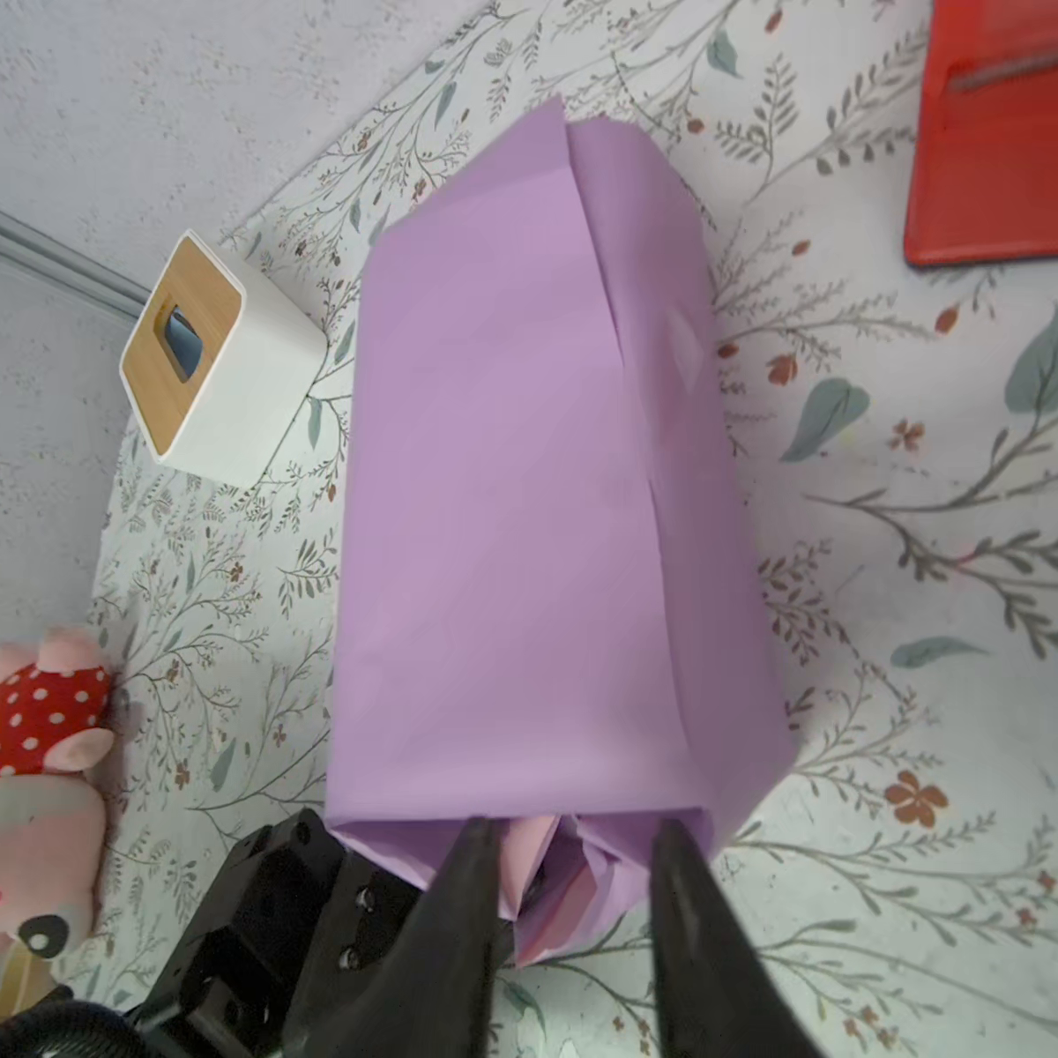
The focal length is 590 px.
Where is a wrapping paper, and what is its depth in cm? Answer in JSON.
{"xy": [554, 670], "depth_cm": 15.5}
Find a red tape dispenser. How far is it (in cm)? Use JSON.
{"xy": [1053, 78], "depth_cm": 13.5}
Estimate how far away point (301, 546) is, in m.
0.380
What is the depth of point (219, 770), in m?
0.370
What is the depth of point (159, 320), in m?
0.460
